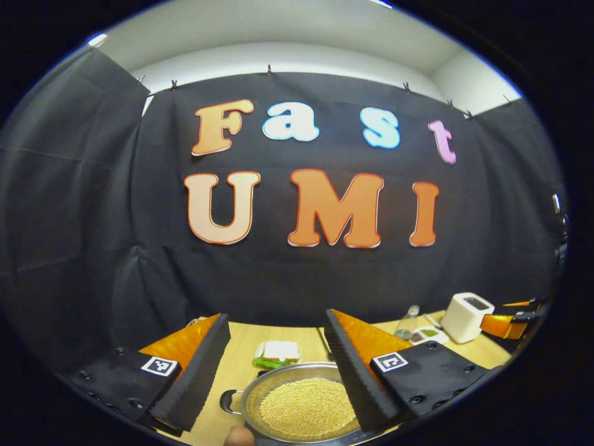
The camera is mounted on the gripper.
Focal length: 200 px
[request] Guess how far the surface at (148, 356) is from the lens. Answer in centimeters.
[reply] 5.2 cm or so.
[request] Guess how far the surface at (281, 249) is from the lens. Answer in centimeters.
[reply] 69.4 cm or so.
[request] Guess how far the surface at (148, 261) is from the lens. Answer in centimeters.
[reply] 65.2 cm or so.
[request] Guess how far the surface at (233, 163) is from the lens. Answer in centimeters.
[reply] 69.4 cm or so.
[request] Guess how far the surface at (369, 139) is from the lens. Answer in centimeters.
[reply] 67.6 cm or so.
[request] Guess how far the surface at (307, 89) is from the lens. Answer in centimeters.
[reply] 69.7 cm or so.
